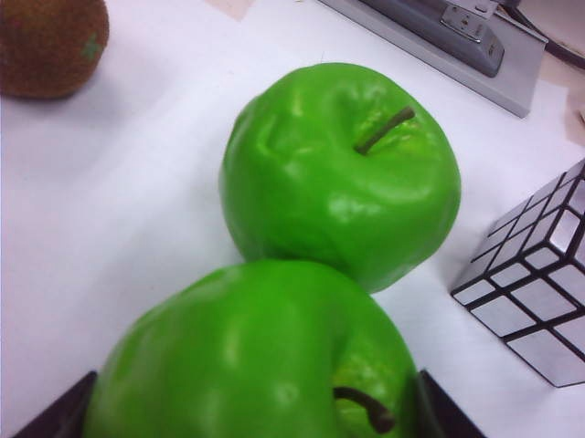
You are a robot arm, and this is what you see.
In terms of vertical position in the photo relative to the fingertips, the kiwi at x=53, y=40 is further up.
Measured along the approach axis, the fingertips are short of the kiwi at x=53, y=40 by 95 mm.
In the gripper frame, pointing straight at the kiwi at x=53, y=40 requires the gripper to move up.
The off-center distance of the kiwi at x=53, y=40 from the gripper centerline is 80 mm to the left.
